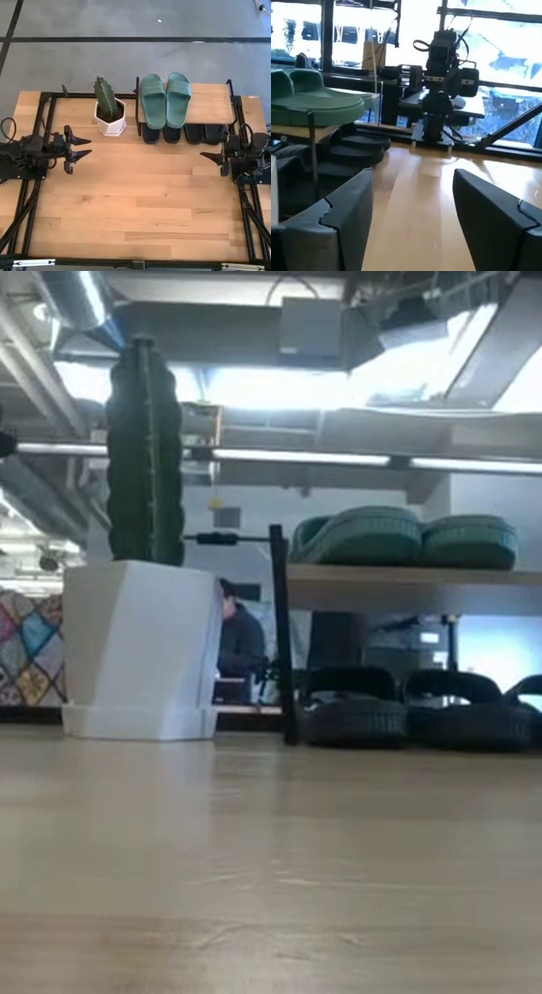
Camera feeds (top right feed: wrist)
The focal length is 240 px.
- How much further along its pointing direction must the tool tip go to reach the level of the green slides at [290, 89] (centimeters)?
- 30.4 centimeters
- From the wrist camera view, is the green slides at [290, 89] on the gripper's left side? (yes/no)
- Yes
